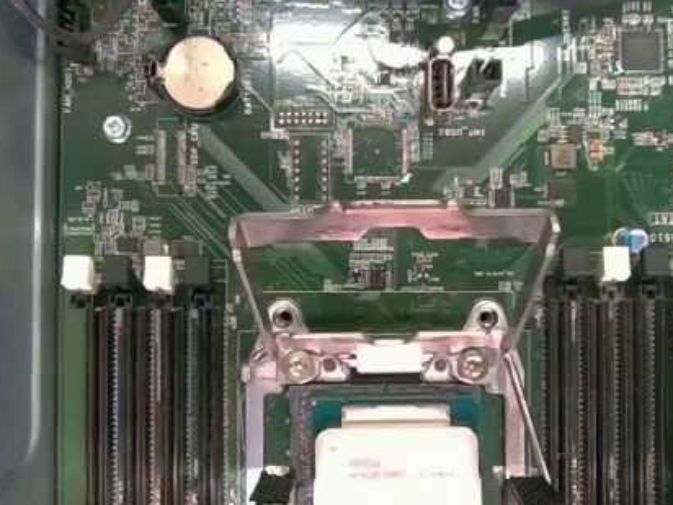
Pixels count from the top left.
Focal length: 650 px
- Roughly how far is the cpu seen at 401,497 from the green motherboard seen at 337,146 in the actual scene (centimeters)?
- The distance is about 9.7cm.
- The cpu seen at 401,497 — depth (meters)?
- Depth: 0.170m.
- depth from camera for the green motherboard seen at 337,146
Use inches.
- The green motherboard seen at 337,146 sits about 7.2in away.
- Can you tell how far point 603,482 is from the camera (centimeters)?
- It's about 17.4cm away.
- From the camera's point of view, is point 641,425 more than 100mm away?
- yep
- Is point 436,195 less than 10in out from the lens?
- yep
